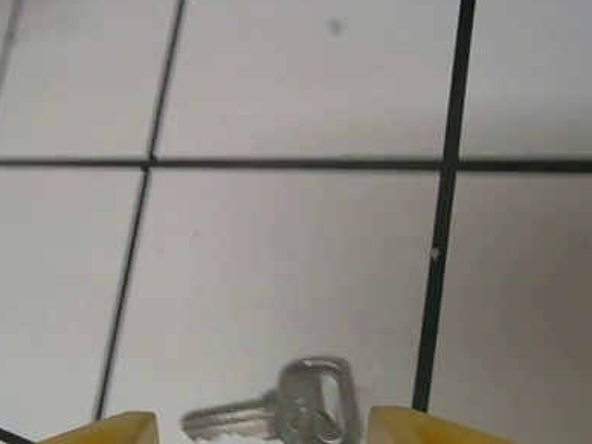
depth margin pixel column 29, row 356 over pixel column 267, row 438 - 50mm
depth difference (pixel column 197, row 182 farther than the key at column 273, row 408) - 29mm
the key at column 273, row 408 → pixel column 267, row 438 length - 8mm
